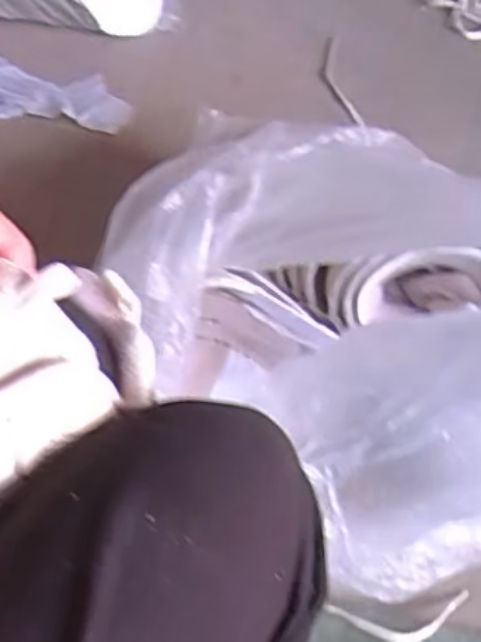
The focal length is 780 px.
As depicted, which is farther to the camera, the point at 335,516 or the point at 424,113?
the point at 424,113

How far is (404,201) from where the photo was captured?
47.4 cm

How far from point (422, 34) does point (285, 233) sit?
2.037 ft

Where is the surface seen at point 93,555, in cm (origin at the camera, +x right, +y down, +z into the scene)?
(-4.6, 7.3, 24.0)

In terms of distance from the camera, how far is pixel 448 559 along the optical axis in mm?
570

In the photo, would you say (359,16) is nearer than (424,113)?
No

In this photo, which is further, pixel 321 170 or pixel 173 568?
pixel 321 170

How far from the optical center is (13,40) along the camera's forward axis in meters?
1.122

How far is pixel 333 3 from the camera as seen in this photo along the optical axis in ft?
3.728

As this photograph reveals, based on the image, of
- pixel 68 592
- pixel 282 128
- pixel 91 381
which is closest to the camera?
pixel 68 592

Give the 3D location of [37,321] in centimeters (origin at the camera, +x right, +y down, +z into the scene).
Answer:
(-7.9, 0.0, 30.3)

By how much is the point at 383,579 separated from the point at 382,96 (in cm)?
65.8

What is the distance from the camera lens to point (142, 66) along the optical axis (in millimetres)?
1091

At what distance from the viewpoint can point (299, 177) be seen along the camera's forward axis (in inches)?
21.80

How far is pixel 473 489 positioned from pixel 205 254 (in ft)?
0.823

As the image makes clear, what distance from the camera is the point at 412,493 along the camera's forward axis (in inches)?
16.77

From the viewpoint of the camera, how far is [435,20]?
3.457 ft

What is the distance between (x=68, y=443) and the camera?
0.964 ft

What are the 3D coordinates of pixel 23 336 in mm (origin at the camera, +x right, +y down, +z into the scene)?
(-82, 6, 296)

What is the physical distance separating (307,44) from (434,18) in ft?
0.562

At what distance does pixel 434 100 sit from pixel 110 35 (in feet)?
1.443

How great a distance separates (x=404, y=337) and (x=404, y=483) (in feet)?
0.266

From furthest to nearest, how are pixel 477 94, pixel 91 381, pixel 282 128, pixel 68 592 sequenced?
pixel 477 94 → pixel 282 128 → pixel 91 381 → pixel 68 592
